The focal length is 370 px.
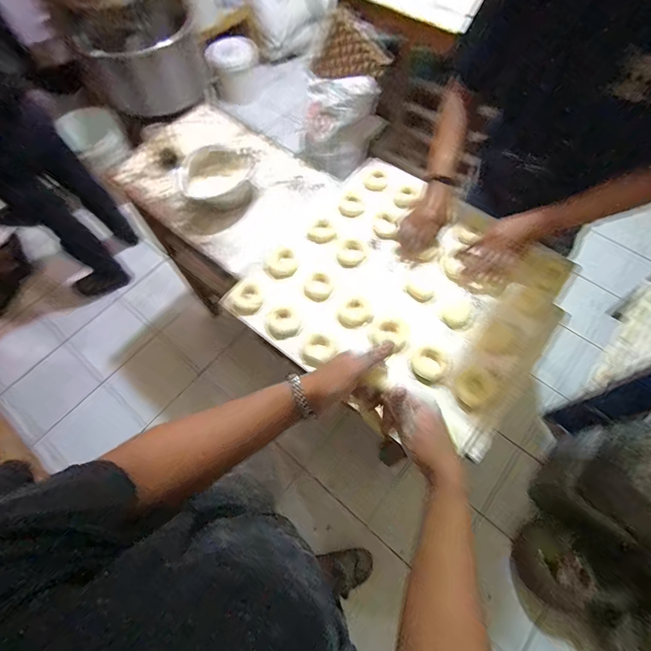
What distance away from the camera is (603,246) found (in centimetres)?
190.2

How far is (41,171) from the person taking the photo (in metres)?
1.915

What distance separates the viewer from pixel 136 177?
3.549 ft

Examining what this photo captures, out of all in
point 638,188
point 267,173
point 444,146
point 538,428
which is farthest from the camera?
point 538,428

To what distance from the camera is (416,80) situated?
5.587 feet

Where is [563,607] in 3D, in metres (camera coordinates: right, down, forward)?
(0.781, 0.924, 1.201)

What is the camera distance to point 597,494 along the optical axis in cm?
117.3

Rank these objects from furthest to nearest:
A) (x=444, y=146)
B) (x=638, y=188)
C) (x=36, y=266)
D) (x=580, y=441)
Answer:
(x=36, y=266) > (x=580, y=441) > (x=444, y=146) > (x=638, y=188)

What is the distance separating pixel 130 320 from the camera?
1955 mm

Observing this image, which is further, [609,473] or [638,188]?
[609,473]

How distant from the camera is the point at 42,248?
200.4cm

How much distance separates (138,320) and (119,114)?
3.498 ft

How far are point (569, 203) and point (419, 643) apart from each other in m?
0.761

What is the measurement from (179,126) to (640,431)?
1.645 metres

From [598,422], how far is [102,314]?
221.4cm

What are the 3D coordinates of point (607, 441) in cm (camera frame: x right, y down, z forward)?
(87.6, 36.0, 113.8)

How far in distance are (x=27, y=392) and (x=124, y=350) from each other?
532 millimetres

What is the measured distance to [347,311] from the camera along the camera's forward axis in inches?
31.48

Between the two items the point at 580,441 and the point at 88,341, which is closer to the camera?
the point at 580,441

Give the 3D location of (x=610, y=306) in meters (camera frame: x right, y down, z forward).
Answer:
(1.373, -0.093, 1.768)

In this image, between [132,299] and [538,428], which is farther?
[132,299]

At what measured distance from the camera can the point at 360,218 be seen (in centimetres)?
91.1

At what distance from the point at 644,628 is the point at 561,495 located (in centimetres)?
38.1
